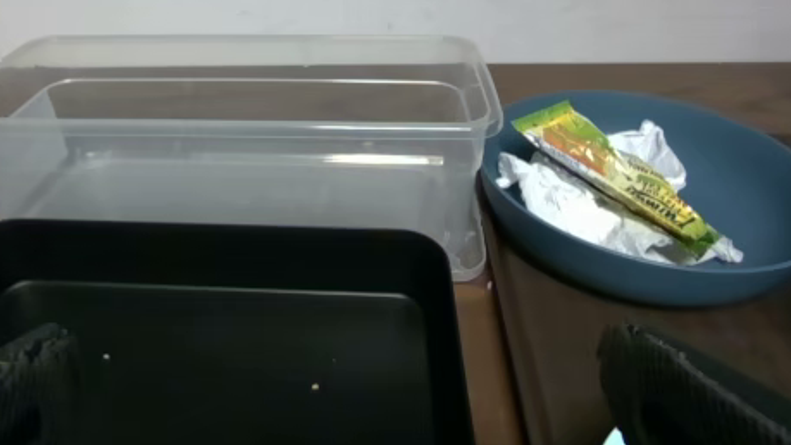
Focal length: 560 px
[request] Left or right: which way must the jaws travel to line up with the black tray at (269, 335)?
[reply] Pretty sure it's left.
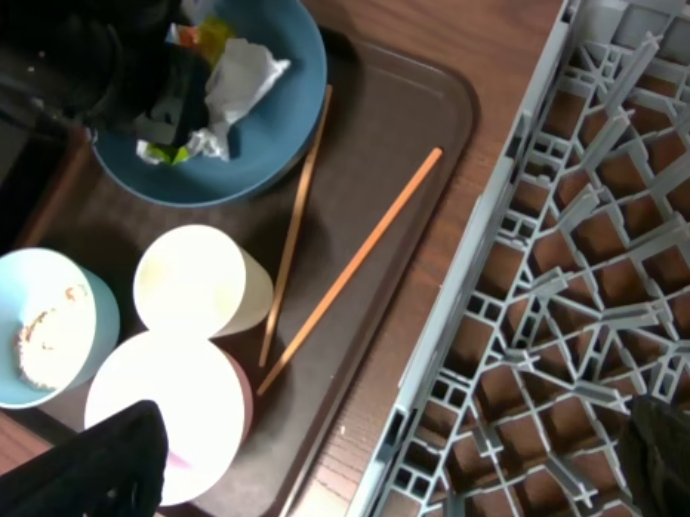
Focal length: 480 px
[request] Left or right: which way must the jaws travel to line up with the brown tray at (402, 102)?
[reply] Pretty sure it's right.
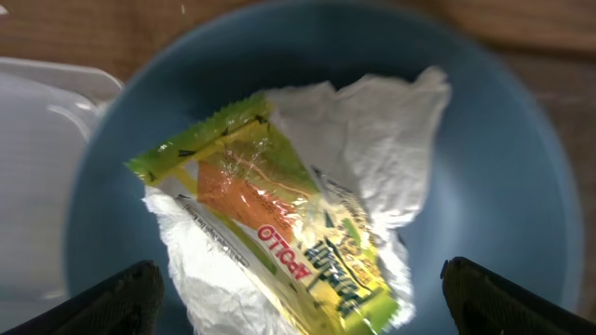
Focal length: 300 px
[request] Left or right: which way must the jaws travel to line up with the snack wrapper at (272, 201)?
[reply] Pretty sure it's left.
